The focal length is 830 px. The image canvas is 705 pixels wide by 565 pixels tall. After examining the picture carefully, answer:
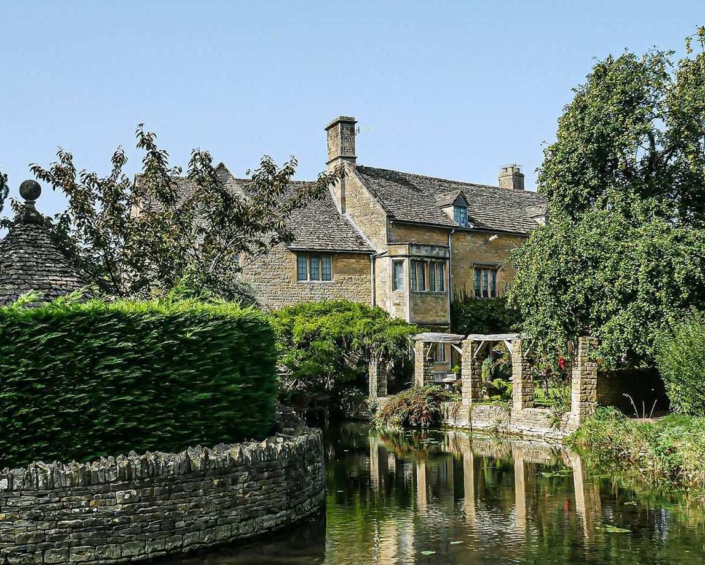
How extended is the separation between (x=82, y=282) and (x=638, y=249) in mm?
17318

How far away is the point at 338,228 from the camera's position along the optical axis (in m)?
42.0

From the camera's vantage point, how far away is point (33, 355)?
12.5 meters

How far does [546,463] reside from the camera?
22.8 metres

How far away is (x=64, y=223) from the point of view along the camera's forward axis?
23.8 metres

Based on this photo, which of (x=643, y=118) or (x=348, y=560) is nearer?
(x=348, y=560)

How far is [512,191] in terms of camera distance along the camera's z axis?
1997 inches

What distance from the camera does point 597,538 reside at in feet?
45.1

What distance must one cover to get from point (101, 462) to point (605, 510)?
9.50 m

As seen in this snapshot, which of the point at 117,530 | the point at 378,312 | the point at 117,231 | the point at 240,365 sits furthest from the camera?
the point at 378,312

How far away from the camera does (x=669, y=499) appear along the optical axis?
17045 millimetres

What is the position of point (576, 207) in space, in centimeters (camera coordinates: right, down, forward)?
(809, -270, 2976)

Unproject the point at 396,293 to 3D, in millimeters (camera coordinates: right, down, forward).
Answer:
(2135, 540, 39973)

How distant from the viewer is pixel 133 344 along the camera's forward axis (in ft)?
42.8

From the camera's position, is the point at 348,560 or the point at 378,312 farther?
the point at 378,312

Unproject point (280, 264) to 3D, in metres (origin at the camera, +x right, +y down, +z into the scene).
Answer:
(-3.41, -0.87, 39.37)

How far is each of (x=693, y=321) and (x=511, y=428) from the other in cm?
828

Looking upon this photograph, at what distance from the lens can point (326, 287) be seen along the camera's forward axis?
132ft

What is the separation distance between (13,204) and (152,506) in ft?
26.0

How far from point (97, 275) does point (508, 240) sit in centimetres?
2703

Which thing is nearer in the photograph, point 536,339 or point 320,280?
point 536,339

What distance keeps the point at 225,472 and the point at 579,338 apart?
1748 centimetres

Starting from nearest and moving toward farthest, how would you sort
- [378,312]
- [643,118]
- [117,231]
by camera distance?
[117,231]
[643,118]
[378,312]
